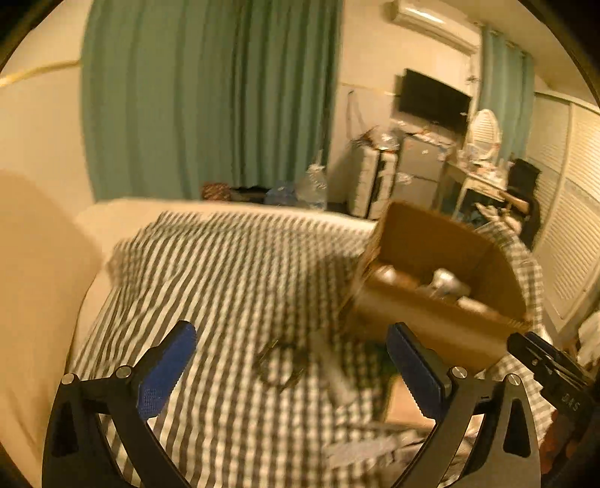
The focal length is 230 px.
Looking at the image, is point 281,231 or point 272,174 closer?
point 281,231

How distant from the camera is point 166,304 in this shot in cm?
31.0

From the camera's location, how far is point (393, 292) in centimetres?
22.6

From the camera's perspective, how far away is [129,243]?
0.377m

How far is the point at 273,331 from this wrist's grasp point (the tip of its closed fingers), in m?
0.226

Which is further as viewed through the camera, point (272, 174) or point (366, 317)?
point (272, 174)

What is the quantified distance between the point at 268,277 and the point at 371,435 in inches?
12.47

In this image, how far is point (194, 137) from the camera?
125.1cm

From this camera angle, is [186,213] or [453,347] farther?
[186,213]

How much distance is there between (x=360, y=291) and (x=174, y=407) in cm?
25.8

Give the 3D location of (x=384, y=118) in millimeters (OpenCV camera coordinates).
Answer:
(809, -1204, 1639)

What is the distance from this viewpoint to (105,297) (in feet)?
1.131

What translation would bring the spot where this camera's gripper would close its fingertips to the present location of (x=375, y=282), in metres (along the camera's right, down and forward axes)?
(0.088, -0.008, 0.101)

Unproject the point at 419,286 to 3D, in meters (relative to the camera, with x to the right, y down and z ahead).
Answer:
(0.259, 0.061, 0.414)

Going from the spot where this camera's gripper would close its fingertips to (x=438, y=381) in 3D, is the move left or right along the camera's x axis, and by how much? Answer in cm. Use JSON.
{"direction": "right", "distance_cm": 5.0}

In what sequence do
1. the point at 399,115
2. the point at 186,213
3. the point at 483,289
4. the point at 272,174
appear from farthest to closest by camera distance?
the point at 272,174, the point at 399,115, the point at 186,213, the point at 483,289

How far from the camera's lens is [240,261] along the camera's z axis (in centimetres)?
45.2

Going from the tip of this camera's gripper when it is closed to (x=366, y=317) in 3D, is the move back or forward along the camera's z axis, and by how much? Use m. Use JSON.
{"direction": "forward", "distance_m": 0.132}

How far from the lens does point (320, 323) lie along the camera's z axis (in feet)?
1.158

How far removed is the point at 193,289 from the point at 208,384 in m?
0.164

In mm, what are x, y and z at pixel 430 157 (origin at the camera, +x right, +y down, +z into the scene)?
(1091, -782, 1450)

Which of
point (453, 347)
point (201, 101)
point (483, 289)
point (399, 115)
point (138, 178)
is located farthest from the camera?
point (399, 115)

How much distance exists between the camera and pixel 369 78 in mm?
1457

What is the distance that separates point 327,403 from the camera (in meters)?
0.254

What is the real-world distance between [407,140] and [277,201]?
1115 millimetres

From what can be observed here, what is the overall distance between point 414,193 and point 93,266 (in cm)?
197.2

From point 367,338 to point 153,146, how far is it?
1235 mm
